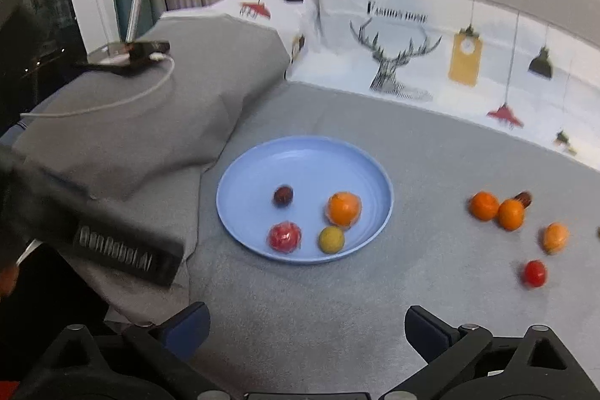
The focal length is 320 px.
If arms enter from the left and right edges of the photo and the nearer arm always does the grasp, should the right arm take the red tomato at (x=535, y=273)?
Yes

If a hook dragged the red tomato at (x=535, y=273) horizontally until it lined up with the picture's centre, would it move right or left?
Left

